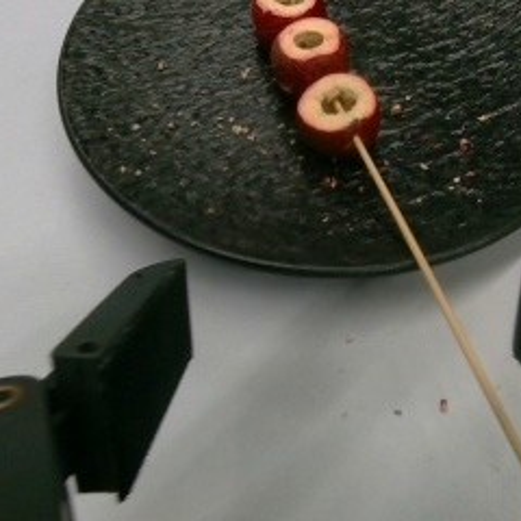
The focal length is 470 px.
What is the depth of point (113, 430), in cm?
6.6
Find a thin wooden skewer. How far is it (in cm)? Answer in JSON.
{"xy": [459, 331], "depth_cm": 15.1}
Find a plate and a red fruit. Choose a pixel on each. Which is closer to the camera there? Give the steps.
Plate: pixel (478, 68), depth ≈ 19.5 cm
Red fruit: pixel (331, 126), depth ≈ 16.3 cm
Comparison: 16.3 < 19.5
Answer: red fruit
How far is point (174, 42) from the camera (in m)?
0.198
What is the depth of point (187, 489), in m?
0.133
